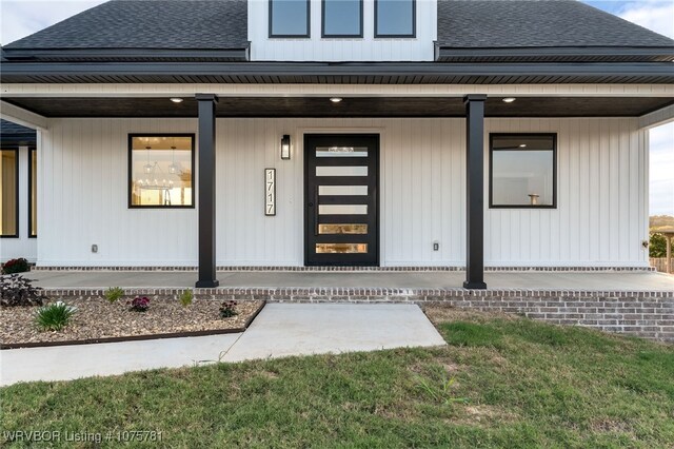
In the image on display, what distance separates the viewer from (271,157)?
6.27m

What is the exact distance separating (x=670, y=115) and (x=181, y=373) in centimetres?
737

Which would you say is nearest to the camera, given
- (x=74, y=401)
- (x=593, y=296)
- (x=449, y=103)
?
(x=74, y=401)

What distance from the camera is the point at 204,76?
451 centimetres

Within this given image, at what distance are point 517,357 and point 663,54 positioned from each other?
5125 millimetres

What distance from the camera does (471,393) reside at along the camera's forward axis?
2.42m

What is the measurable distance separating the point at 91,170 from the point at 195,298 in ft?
11.7

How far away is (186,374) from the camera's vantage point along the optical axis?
257cm

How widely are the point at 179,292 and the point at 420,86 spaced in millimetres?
4066

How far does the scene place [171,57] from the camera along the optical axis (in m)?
5.19

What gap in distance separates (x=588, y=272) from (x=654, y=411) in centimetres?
441

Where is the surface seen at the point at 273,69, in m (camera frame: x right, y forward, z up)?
(-0.79, 4.50, 1.94)

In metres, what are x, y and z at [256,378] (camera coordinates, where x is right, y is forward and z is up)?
(-0.56, 2.50, -1.07)

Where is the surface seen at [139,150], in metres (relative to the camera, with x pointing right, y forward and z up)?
(-3.49, 6.38, 1.31)

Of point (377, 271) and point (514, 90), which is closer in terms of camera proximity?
point (514, 90)

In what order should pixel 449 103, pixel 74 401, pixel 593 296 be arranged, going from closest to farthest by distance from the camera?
1. pixel 74 401
2. pixel 593 296
3. pixel 449 103

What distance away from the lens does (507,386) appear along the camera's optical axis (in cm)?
250

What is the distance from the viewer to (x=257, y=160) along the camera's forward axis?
6.27 metres

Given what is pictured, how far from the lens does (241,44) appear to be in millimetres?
5887

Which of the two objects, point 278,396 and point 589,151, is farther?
point 589,151

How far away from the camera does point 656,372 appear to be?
2875 mm

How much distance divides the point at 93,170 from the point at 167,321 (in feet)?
13.4

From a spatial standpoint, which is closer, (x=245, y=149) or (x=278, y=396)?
(x=278, y=396)
